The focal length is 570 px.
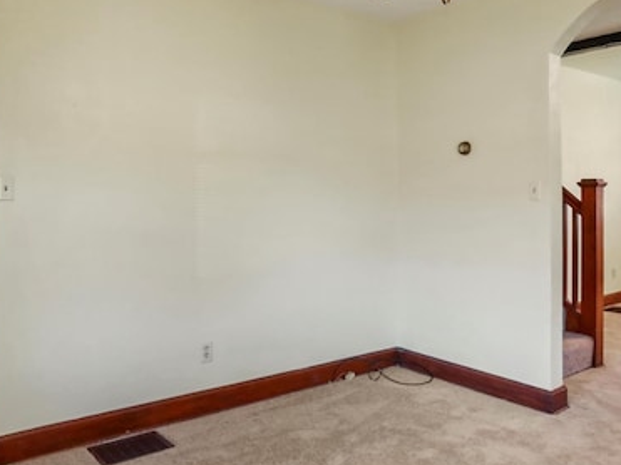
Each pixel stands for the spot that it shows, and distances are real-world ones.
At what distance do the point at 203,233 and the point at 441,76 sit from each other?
1.92 meters

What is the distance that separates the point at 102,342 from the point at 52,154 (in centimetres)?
98

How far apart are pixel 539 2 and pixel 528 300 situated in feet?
5.70

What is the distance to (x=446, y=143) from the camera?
3.81m

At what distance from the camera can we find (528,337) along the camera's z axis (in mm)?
3376

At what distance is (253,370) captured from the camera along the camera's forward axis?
3530 mm

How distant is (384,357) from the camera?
4147 millimetres

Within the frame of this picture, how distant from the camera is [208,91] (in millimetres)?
3259

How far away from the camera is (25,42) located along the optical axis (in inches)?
106

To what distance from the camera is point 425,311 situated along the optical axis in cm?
402

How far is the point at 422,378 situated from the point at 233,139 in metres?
2.03

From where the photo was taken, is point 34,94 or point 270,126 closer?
point 34,94

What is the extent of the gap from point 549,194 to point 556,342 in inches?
33.5

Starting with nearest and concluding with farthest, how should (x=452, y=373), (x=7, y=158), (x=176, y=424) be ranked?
(x=7, y=158), (x=176, y=424), (x=452, y=373)

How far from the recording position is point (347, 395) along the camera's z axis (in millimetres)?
3610

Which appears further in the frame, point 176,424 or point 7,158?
point 176,424

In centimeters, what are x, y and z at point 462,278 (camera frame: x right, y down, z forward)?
(100, 30, 374)

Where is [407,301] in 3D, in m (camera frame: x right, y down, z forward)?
(0.71, 0.50, 4.16)

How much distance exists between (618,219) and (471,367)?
12.3ft

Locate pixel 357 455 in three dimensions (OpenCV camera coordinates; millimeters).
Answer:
(227, 1058, 2797)

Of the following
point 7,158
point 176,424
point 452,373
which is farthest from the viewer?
point 452,373

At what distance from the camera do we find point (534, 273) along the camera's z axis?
3306 mm

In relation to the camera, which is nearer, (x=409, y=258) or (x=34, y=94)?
(x=34, y=94)
